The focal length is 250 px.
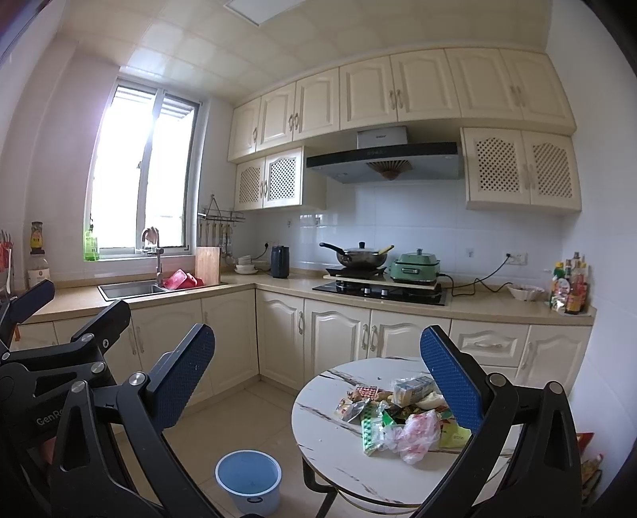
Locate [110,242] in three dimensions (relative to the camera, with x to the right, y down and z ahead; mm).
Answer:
(-1414, -93, 1256)

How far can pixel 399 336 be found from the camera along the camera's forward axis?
1.062 m

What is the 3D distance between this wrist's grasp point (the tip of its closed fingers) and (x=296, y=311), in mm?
1280

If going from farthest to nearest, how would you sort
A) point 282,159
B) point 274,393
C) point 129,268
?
point 282,159 > point 274,393 > point 129,268

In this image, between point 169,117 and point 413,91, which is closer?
point 413,91

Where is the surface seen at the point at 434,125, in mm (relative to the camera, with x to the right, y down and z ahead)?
(672, -734, 1126)

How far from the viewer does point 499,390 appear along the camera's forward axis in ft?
0.205

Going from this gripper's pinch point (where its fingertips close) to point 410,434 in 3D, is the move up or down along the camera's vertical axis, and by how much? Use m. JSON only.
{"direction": "down", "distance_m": 0.268}

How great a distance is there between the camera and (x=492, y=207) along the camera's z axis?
3.705 feet

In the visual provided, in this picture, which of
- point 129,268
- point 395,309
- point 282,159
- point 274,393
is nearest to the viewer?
point 395,309

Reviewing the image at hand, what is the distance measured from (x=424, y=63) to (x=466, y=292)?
1425 mm

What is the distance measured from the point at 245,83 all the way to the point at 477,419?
231.4 centimetres

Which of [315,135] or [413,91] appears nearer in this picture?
[413,91]

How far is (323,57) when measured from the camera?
1354 mm

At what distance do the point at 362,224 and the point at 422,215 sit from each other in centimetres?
43.5

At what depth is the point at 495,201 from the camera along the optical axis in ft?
3.245

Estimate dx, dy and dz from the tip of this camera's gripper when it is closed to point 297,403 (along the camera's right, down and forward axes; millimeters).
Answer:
(-41, 298, 355)

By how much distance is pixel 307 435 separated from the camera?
0.377 m

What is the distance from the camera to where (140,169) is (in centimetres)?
141.0

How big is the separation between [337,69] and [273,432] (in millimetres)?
2339

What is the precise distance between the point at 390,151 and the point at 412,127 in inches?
10.26

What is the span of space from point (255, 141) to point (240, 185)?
1.384 feet

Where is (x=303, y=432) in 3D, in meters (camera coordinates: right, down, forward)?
(-0.021, 0.342, 0.385)

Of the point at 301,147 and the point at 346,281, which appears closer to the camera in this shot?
the point at 346,281

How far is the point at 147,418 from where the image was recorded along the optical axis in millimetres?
50

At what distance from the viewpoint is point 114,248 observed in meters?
1.260

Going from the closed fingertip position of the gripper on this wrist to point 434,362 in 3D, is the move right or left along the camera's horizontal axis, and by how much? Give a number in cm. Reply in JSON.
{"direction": "right", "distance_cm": 5.8}
